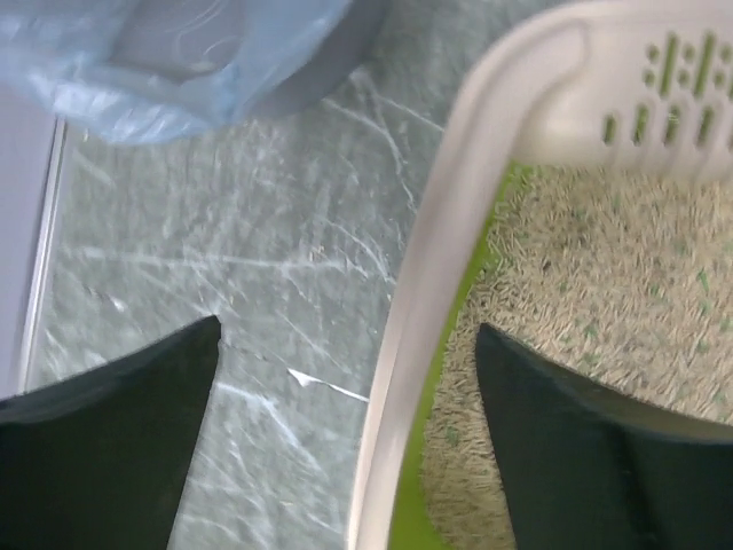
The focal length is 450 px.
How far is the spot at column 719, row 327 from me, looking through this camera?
250 millimeters from the camera.
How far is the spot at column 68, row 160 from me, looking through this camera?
426 millimeters from the camera.
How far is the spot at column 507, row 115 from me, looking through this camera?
202 millimeters from the camera.
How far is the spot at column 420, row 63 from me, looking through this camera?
313 millimeters from the camera.
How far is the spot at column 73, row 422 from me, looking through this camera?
75 millimeters from the camera.
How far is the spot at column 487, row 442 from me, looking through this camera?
291 millimeters from the camera.
